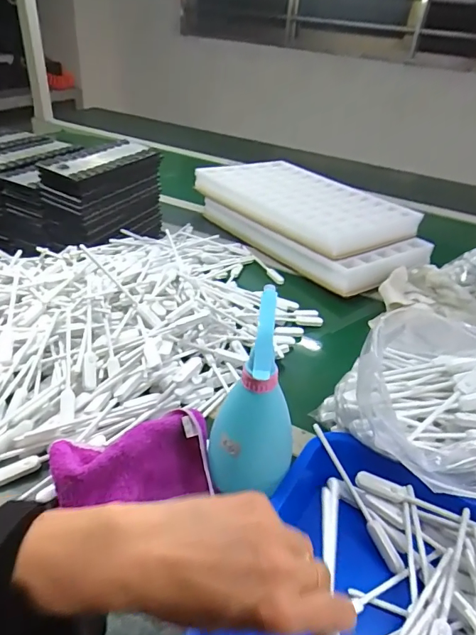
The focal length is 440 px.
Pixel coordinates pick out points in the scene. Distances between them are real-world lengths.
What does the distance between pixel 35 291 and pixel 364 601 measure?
50.7cm

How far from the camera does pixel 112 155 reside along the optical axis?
2.346ft

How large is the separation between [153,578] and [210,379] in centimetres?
32.5

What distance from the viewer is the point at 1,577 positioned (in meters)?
0.233

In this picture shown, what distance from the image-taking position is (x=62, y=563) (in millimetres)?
237

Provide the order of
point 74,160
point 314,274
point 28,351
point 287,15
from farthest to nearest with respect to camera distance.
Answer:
point 287,15, point 314,274, point 74,160, point 28,351

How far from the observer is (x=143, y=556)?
9.36 inches

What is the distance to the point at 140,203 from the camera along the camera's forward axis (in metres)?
0.766

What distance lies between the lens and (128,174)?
0.713 metres

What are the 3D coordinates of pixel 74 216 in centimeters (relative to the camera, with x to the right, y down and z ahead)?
(-24.4, -15.1, 65.8)

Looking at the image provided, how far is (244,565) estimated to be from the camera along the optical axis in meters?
0.234

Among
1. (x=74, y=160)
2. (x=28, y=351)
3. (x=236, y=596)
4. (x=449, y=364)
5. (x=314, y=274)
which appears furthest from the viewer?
(x=314, y=274)

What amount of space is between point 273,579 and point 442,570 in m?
0.209

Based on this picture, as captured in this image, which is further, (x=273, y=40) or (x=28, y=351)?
(x=273, y=40)

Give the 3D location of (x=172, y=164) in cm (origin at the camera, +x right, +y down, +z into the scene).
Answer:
(-19.7, -45.9, 131.7)

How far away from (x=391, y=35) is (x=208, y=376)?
223.4cm

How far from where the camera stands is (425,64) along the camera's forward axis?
2.107 meters

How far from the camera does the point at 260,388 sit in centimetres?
37.4

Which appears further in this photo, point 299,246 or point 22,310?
point 299,246

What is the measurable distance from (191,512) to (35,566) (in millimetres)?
87

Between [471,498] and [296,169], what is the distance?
0.836 metres

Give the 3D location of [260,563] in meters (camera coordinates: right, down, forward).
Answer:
(0.012, 0.132, 0.235)

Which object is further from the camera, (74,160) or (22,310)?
(74,160)
